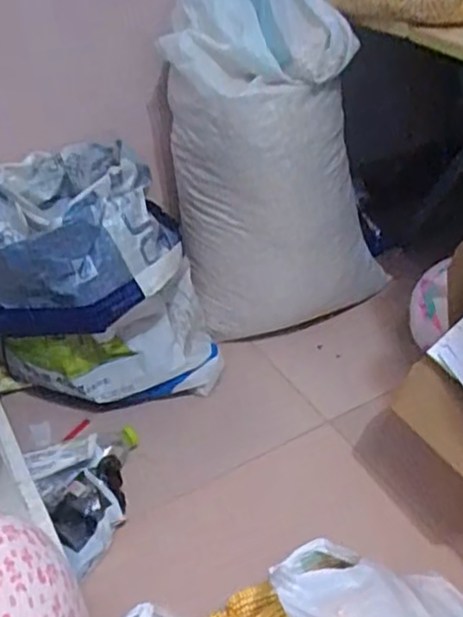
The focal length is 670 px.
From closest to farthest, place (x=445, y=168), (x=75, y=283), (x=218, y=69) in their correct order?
1. (x=75, y=283)
2. (x=218, y=69)
3. (x=445, y=168)

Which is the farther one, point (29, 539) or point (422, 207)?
point (422, 207)

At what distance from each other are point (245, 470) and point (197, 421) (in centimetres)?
13.2

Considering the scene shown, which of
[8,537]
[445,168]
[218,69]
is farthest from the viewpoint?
[445,168]

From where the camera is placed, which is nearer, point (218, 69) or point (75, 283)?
point (75, 283)

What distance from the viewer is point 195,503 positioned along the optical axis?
1.00 metres

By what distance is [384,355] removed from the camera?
1195mm

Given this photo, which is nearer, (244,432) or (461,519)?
(461,519)

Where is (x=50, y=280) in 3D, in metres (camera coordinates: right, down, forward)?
(-0.249, -0.037, 0.948)

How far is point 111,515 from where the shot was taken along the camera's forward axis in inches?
36.57

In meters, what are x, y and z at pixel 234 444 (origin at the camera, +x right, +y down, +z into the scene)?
(0.006, 0.224, 1.091)

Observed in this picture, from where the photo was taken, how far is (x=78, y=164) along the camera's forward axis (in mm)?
1124

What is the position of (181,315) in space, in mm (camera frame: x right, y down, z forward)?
(-85, 14, 1164)

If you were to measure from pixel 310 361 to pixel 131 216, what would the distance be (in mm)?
442

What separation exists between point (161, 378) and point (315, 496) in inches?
12.56

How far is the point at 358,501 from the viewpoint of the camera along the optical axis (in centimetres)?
98.6

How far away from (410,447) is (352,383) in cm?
16.8

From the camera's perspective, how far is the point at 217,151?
1.05m

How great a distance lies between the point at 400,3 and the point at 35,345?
73.4cm

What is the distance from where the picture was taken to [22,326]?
3.399ft

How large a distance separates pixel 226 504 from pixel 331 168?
545 millimetres

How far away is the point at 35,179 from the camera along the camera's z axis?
3.740ft

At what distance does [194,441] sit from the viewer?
110.1 cm
